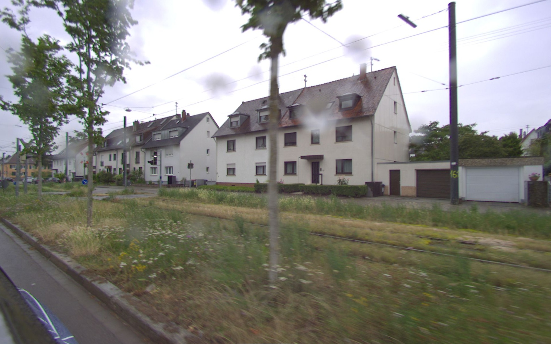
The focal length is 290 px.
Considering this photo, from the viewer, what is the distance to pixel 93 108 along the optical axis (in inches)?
261

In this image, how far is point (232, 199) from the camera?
16.3 meters

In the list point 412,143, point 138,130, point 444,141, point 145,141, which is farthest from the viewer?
point 138,130

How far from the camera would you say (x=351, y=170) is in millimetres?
24464

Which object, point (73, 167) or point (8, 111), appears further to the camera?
point (73, 167)

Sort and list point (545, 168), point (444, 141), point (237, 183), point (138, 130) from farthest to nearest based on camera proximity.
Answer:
1. point (138, 130)
2. point (237, 183)
3. point (444, 141)
4. point (545, 168)

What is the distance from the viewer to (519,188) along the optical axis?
53.7 feet

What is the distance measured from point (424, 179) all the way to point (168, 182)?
3281cm

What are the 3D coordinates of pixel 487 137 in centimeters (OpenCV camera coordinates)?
(1701, -254, 2250)

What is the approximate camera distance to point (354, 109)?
24.3m

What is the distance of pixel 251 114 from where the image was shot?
115ft

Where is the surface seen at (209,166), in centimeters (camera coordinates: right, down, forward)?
(-967, -76, 4520)

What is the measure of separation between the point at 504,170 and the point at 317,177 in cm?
1340

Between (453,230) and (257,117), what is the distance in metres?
27.0

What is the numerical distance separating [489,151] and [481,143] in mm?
798

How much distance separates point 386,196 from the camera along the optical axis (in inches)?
892

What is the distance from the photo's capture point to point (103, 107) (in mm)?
6745

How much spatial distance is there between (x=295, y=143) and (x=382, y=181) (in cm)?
906

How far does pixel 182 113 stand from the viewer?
47317mm

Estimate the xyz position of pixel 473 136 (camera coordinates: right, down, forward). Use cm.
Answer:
(1600, -265, 2259)

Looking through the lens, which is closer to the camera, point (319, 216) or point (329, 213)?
point (319, 216)

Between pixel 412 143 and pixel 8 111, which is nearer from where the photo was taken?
pixel 8 111

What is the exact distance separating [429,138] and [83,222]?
28913 millimetres
